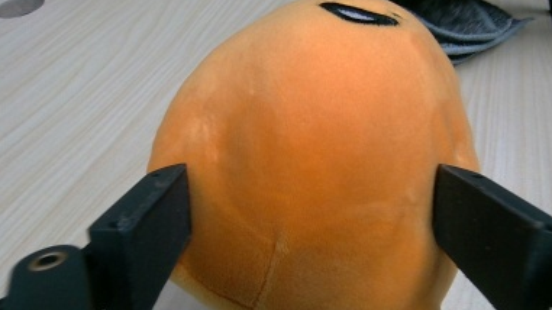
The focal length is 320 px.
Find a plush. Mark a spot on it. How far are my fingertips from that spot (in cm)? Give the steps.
Where the fingertips would meet: pixel (309, 181), depth ≈ 11.4 cm
Plush: pixel (315, 123), depth ≈ 8.2 cm
Forward = object depth - fingertip depth = 8.2 - 11.4 = -3.2 cm
Right of the fingertips ≈ -0.1 cm
Down from the fingertips ≈ -1.7 cm
Total distance = √(forward² + right² + down²) = √((-3.2)² + (-0.1)² + (-1.7)²) = 3.6 cm
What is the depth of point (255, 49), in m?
0.090
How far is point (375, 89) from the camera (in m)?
0.085
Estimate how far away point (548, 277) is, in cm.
6.3
